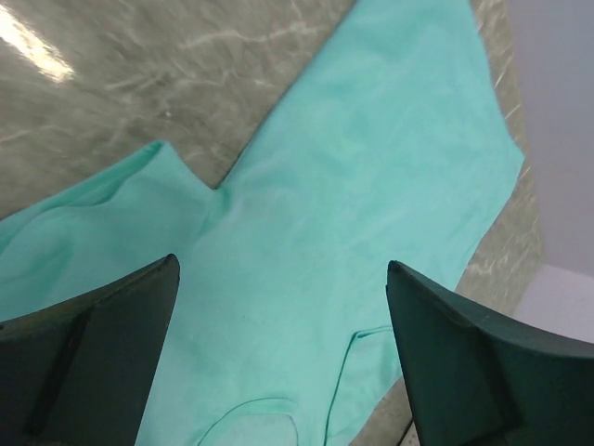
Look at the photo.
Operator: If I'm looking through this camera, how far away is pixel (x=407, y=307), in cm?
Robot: 12.1 centimetres.
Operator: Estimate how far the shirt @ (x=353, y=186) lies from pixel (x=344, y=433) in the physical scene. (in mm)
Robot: 346 millimetres.
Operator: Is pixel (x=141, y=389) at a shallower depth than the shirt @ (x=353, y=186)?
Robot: Yep.
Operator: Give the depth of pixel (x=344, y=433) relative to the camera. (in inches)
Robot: 19.4 inches.
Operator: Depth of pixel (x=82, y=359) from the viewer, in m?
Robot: 0.083 metres.
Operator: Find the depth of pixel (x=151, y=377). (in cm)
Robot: 12.4 centimetres.
